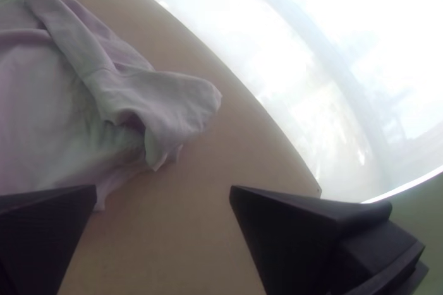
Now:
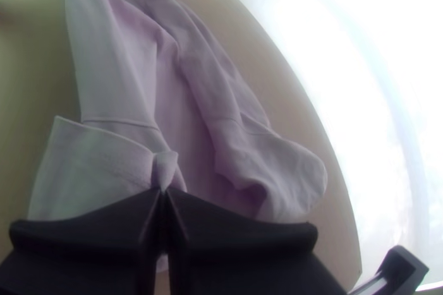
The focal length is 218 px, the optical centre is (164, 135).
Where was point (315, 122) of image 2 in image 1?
[208, 57]
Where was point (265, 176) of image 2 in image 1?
[137, 104]
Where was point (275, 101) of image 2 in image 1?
[157, 47]
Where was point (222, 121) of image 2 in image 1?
[94, 72]
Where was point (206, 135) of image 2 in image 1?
[87, 91]
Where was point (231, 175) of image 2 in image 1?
[107, 113]
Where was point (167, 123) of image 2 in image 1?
[49, 91]
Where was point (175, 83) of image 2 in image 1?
[51, 56]
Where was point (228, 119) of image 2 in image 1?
[98, 69]
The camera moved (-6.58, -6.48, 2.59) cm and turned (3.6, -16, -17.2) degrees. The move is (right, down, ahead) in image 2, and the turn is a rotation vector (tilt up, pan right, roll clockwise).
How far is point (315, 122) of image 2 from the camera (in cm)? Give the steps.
Same point in image 1: (208, 57)
Lens distortion: too large to triangulate
Depth ≈ 39.9 cm
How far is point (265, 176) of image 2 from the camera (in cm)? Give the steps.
Same point in image 1: (137, 104)
Lens distortion: too large to triangulate
Depth ≈ 22.0 cm
